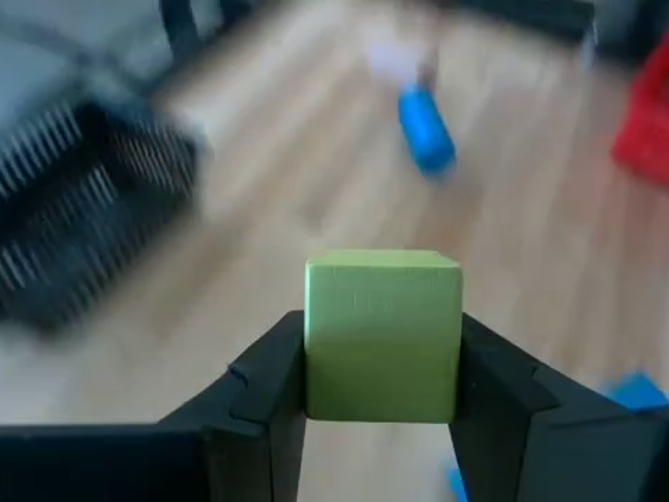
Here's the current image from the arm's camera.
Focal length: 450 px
what is distance of the spot at 623,374 to the camera
Answer in a sentence. Answer: Relative to the camera, the spot at 623,374 sits at a depth of 25.9cm.
camera-to-spot at 651,232 minus camera-to-spot at 198,384? Answer in a sentence. Answer: Subtracting the depth of the spot at 198,384 from that of the spot at 651,232 gives 7.2cm.
Quick one: depth of the green cube located at 383,335? Use a full sentence. Answer: The distance from the camera to the green cube located at 383,335 comes out to 8.4cm.
As seen in the photo, which lies farther from the camera: the spot at 116,120 or the spot at 390,161? Answer in a sentence. Answer: Comparing how far the spot at 116,120 and the spot at 390,161 are from the camera, the farther is the spot at 390,161.
Estimate, in the real 3D scene, the distance from the spot at 116,120 to the green cube located at 383,335. Answer in a sentence. Answer: The actual distance between the spot at 116,120 and the green cube located at 383,335 is close to 29.5cm.
Need to know if the spot at 105,410 is further from the camera than the spot at 429,342. (Y/N) Answer: Y
